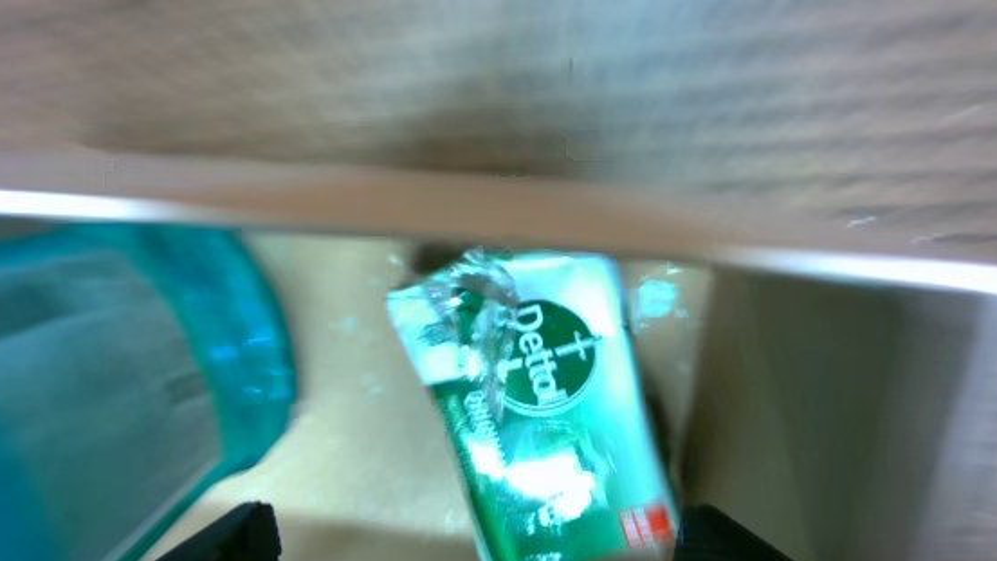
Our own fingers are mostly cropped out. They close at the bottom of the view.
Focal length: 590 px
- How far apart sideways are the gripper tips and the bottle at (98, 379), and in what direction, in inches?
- Left 2.8 inches.
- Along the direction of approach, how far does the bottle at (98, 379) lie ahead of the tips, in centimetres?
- 2.4 centimetres.
